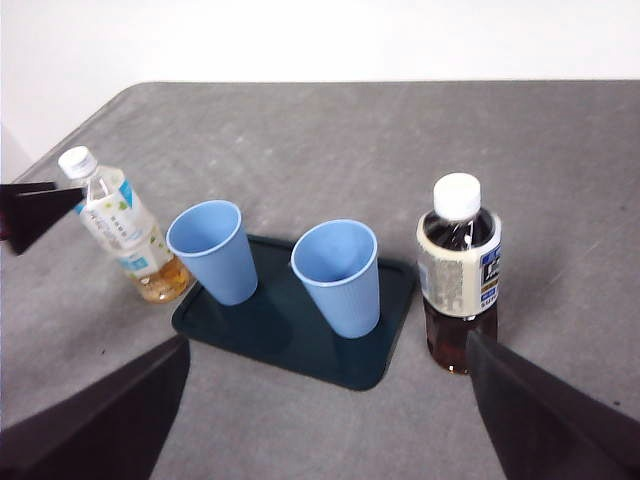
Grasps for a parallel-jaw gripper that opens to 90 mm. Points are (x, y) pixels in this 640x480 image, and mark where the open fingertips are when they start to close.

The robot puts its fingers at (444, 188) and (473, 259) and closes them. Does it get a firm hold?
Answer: Yes

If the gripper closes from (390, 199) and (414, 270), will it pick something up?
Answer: No

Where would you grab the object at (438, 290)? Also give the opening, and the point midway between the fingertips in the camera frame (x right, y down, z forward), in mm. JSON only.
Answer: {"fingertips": [[398, 229], [509, 190]], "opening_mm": 87, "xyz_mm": [93, -21, 332]}

